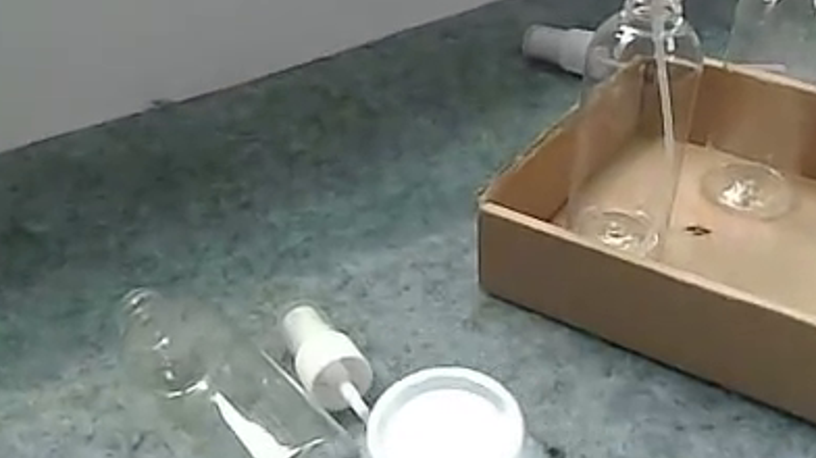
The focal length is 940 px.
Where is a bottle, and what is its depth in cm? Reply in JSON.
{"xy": [617, 207], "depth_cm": 37.4}
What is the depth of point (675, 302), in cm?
31.3
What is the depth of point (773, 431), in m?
0.313
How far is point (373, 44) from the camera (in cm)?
52.0
